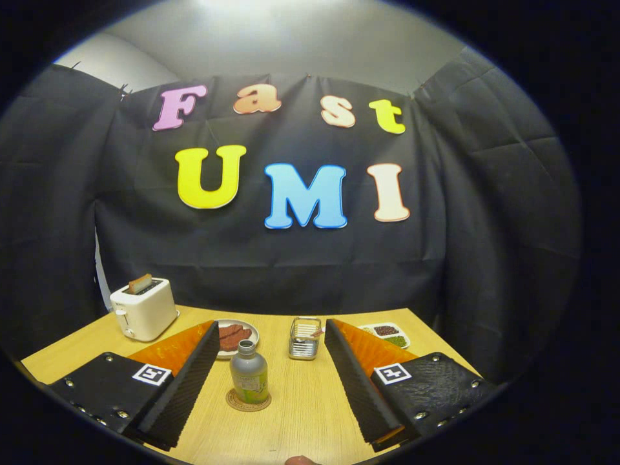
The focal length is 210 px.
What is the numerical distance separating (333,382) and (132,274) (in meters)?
1.02

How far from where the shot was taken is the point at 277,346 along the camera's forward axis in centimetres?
48.8

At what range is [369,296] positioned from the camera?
80.6 cm

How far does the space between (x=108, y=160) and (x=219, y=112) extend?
732mm

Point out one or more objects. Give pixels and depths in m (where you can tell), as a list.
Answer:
- small bottle (248,376): 0.224 m
- clear glass cup (304,337)
- round brown coaster (250,407)
- wooden table (303,413)
- white toaster (143,309): 0.401 m
- small white dish (387,333): 0.516 m

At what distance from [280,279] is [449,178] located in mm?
883

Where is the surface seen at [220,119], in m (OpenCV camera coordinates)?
(-0.391, -0.619, 0.796)

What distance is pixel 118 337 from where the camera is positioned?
1.198ft

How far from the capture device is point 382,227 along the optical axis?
2.670 ft

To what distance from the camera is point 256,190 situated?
31.38 inches

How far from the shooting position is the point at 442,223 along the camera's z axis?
0.81 metres

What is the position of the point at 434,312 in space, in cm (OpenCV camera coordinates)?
(58.6, 40.0, 77.8)

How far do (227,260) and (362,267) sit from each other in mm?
537

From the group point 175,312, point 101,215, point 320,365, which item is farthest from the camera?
point 101,215

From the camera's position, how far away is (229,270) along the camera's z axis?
783 millimetres

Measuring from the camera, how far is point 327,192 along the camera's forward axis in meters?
0.81

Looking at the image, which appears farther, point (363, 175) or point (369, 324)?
point (363, 175)
